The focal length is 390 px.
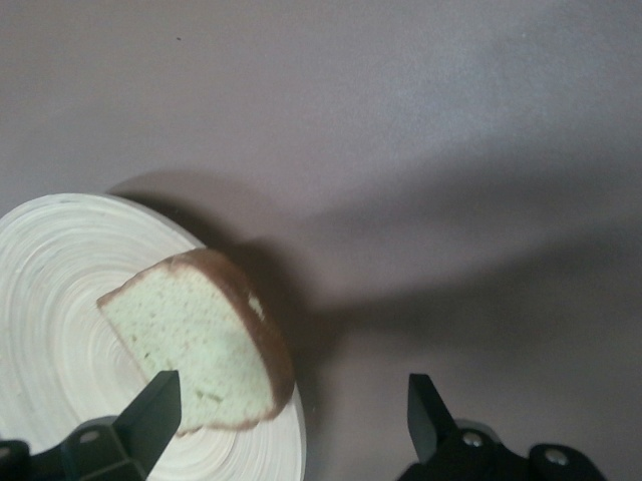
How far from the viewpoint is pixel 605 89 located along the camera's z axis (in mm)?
175

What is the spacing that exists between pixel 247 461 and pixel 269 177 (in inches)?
7.89

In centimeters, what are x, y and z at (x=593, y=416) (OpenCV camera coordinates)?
(14.5, 9.4, 20.7)

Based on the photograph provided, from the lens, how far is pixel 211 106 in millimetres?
245

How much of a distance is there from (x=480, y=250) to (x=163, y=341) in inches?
7.69

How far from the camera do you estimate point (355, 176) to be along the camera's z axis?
0.732 ft

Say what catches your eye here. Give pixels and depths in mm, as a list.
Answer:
- plate [50, 302]: 313 mm
- slice [202, 346]: 222 mm

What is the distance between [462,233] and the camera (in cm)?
21.0

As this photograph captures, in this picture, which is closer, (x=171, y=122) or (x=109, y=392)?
(x=171, y=122)

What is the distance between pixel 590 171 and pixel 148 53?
26.7 centimetres

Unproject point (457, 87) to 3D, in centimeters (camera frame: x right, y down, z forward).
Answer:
(6.8, -7.8, 19.5)

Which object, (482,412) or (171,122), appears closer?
(482,412)

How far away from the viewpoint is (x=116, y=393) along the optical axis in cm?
32.6

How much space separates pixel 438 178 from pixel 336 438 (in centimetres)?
18.8

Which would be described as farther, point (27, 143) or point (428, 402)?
point (27, 143)

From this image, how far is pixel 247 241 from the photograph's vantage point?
25.7 cm

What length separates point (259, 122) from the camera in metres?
0.236

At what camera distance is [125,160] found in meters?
0.278
